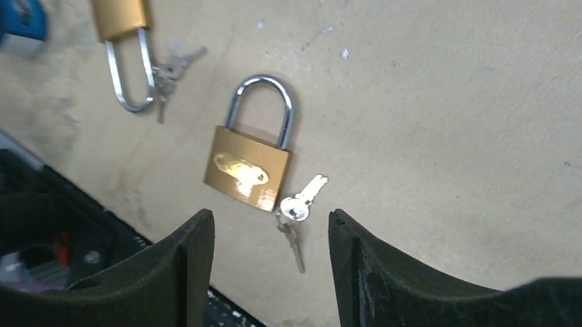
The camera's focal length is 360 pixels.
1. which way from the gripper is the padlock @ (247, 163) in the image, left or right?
left
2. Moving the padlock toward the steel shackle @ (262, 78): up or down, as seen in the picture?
up
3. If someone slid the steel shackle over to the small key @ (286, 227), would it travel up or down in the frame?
down
